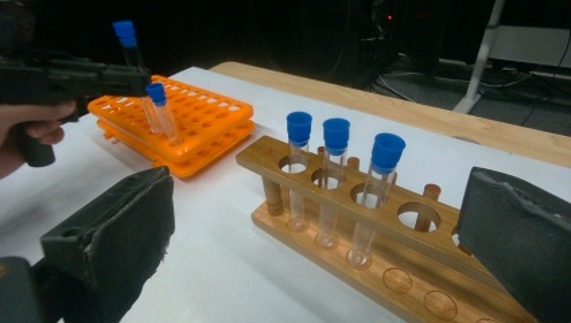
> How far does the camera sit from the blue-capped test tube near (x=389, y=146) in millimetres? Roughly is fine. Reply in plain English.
Close to 153 mm.
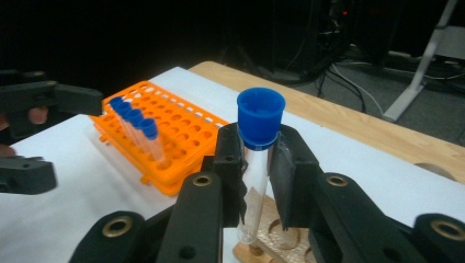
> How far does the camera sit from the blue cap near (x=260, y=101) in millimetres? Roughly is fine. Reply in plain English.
Close to 74 mm.
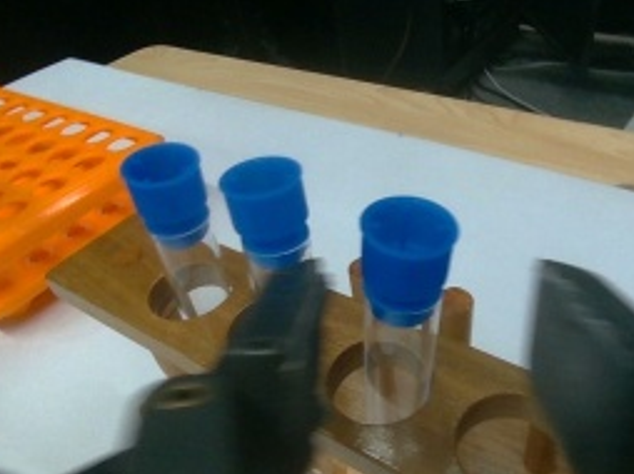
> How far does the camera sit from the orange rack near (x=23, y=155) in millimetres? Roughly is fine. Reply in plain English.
Close to 295 mm.
